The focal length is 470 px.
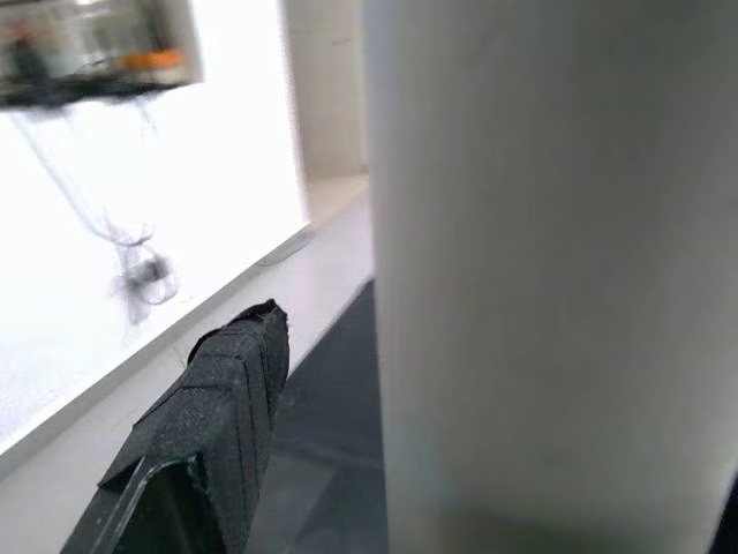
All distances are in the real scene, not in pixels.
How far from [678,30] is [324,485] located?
28.7cm

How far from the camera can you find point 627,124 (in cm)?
4.8

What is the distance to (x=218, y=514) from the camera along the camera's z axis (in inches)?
2.60

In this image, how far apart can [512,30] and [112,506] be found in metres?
0.07

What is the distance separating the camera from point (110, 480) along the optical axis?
6.1 centimetres

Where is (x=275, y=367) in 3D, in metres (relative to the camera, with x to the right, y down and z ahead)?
(-0.019, 0.019, 0.094)

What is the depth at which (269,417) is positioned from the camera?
0.09m

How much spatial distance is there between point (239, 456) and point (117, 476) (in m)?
0.02

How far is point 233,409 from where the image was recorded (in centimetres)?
7.1

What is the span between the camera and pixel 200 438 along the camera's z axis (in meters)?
0.06

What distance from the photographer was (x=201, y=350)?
3.26 inches

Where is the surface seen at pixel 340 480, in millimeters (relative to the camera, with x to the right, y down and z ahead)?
(-17, 126, 284)

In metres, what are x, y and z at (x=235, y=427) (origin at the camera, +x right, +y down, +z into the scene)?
(-0.020, 0.023, 0.071)

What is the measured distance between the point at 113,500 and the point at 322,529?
22.6 centimetres

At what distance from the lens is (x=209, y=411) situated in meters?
0.07

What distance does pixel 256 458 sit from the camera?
0.265ft
